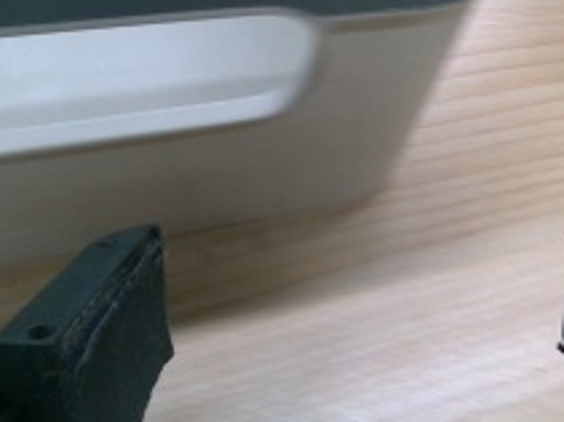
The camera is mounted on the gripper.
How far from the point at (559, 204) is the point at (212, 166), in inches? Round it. 4 inches
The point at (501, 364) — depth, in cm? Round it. 15 centimeters
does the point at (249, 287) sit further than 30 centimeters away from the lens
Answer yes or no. no
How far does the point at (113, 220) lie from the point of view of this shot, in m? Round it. 0.15 meters
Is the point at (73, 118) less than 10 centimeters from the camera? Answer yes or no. no
